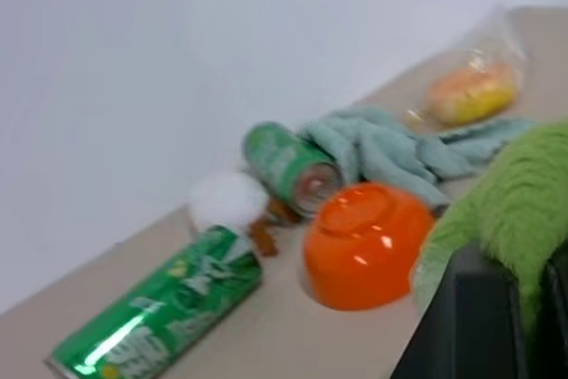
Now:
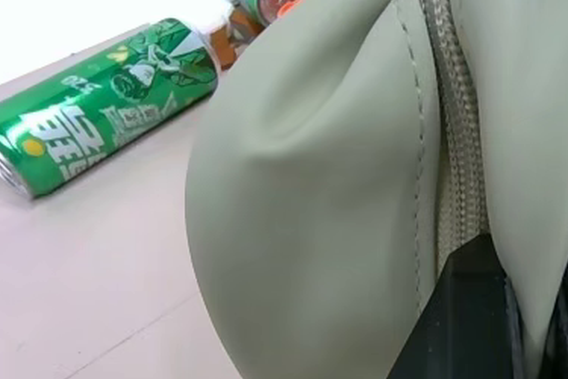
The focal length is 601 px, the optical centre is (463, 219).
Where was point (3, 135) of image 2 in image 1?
[81, 364]
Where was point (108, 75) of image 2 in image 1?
[169, 291]
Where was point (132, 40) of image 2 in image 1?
[187, 253]
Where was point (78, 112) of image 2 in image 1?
[146, 332]
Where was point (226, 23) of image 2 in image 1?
[264, 214]
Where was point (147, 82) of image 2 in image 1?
[204, 292]
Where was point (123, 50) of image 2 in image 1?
[181, 265]
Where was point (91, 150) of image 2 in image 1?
[158, 363]
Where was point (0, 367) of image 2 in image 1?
out of view
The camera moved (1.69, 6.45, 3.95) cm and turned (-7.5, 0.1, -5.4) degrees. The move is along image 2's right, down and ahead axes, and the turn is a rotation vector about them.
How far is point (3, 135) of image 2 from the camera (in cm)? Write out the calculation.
In image 1: (81, 364)
Lens distortion: too large to triangulate
Depth by eye ≈ 32.1 cm
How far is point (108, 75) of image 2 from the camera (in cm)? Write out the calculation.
In image 1: (169, 291)
Lens distortion: too large to triangulate
Depth by eye ≈ 35.6 cm
